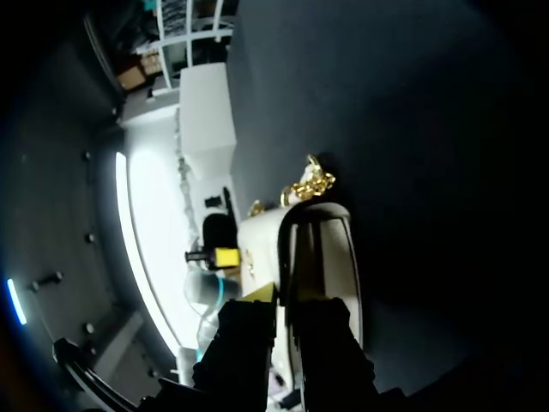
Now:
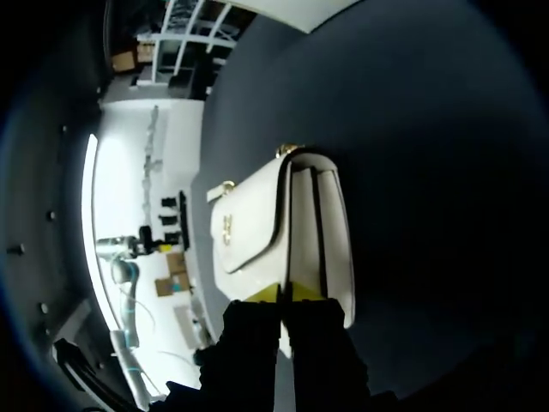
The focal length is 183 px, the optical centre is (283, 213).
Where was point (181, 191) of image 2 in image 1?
[224, 187]
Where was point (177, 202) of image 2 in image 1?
[222, 199]
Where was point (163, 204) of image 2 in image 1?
[207, 205]
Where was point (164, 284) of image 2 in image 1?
hidden
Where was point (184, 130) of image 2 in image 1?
[204, 98]
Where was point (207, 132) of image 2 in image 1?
[237, 85]
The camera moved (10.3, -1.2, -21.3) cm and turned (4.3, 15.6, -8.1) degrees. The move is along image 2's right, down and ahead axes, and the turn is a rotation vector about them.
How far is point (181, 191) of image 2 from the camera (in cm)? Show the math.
In image 1: (224, 187)
Lens distortion: too large to triangulate
Depth by eye ~ 181.6 cm
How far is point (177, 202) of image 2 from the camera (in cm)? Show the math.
In image 1: (222, 199)
Lens distortion: too large to triangulate
Depth by eye ~ 192.2 cm
